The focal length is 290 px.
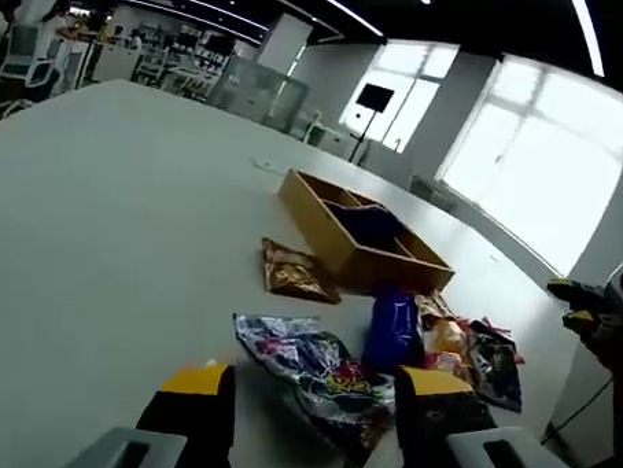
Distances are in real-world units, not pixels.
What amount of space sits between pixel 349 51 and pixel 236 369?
18.613 feet

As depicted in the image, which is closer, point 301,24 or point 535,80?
point 535,80

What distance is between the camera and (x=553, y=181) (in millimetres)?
1803

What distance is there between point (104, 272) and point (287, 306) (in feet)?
0.447

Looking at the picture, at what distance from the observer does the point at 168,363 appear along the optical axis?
0.411 feet

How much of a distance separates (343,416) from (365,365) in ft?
0.214

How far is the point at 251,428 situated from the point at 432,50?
4322 mm

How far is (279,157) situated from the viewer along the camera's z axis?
2.177 feet

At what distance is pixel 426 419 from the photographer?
66 mm

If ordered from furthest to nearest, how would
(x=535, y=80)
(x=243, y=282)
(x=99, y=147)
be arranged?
1. (x=535, y=80)
2. (x=99, y=147)
3. (x=243, y=282)

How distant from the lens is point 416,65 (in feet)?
10.954

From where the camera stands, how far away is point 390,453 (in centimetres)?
13.1

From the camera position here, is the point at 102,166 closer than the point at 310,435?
No

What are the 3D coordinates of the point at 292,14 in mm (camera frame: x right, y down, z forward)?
(-353, -4183, 4323)

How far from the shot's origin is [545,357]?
39.2 centimetres

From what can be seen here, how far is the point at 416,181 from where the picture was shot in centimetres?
278.8

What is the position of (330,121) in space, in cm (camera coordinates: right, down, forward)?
(31.3, -189.8, 460.8)

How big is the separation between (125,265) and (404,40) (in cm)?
470.6

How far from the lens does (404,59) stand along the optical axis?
355.5 centimetres

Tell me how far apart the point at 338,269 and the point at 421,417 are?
0.214 metres

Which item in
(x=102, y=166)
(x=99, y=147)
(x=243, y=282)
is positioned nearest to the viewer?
(x=243, y=282)

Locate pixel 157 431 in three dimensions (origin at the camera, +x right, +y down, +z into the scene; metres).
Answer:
(-0.045, 0.058, 0.061)

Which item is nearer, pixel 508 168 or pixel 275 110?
pixel 275 110
